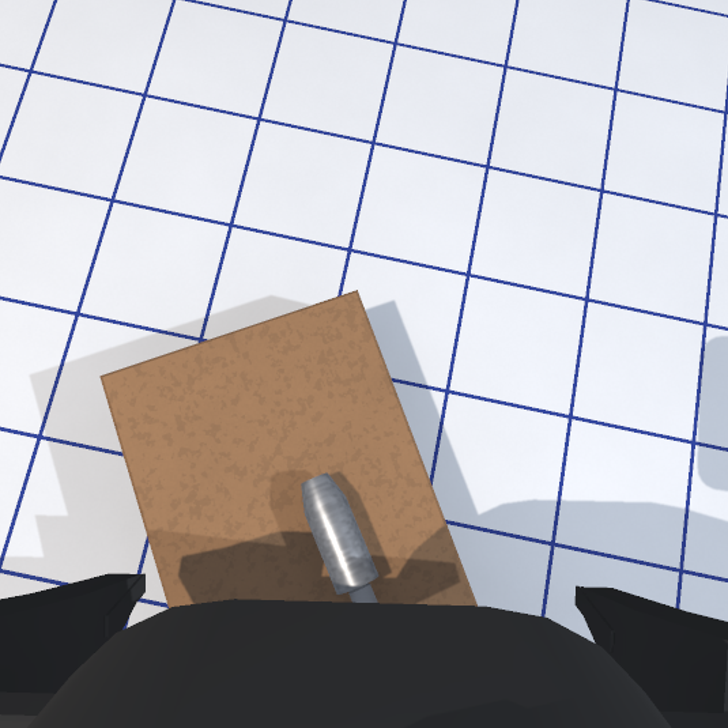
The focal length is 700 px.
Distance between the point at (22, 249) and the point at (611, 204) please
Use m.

0.184 m

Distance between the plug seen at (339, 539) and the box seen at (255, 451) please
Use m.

0.032 m

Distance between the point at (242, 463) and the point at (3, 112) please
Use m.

0.142 m

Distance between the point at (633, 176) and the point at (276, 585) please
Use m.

0.168 m

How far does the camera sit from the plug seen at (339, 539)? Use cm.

16.3 cm

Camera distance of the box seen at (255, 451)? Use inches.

7.0 in

